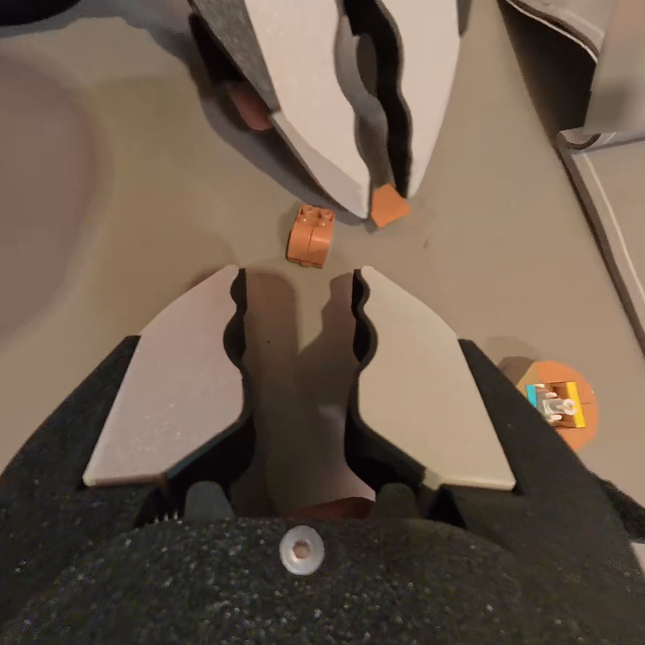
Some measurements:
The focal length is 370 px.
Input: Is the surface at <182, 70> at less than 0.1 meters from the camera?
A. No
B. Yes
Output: A
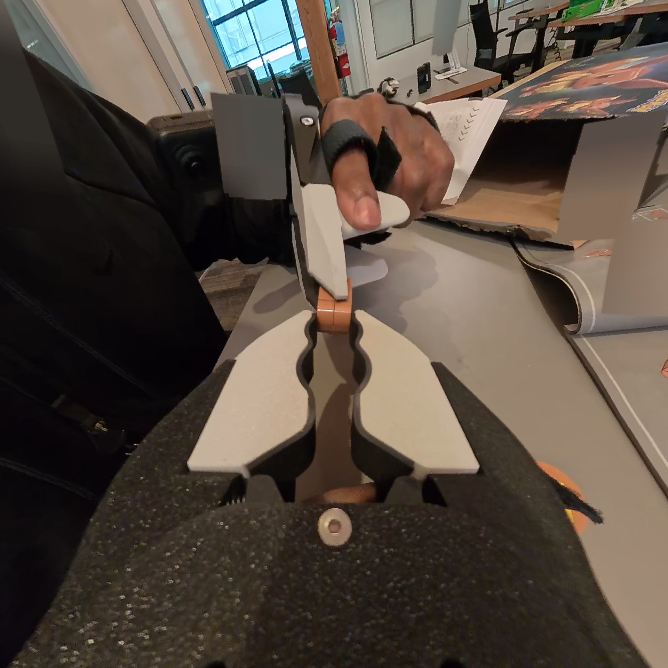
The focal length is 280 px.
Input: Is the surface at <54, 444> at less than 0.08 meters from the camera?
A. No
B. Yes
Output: A
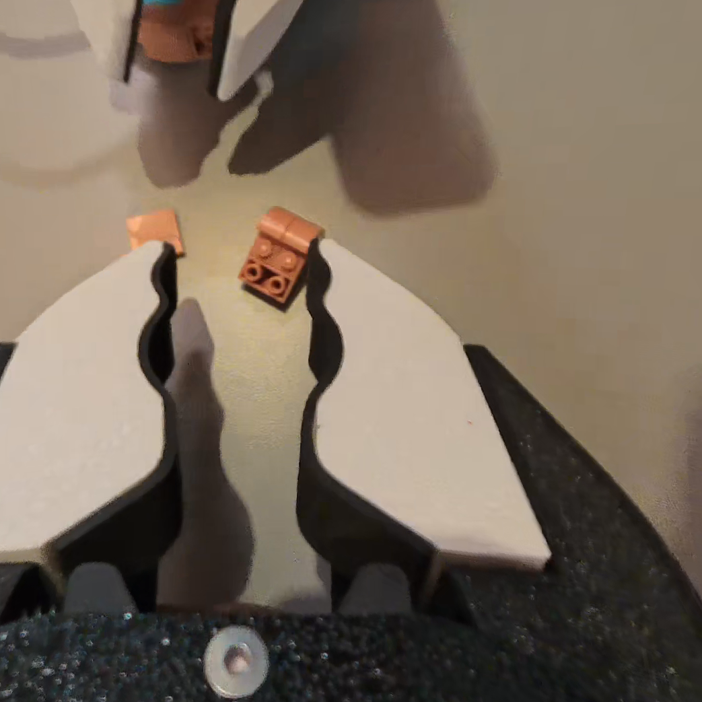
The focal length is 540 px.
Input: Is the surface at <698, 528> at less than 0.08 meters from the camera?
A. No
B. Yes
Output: A
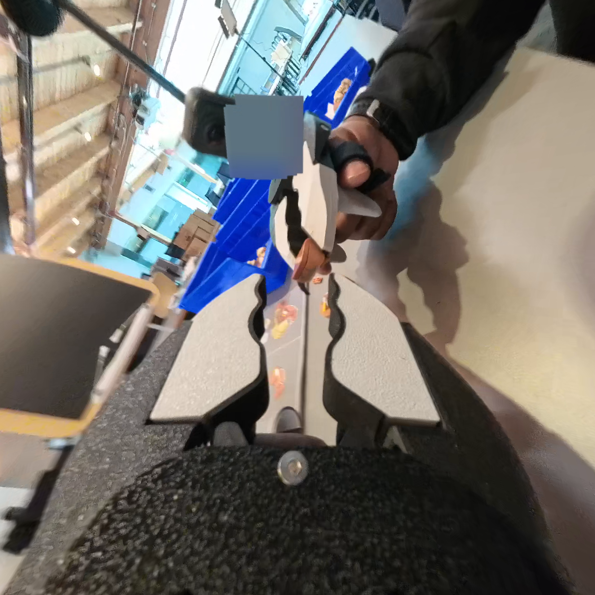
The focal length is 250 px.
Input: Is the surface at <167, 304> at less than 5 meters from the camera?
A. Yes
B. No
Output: A
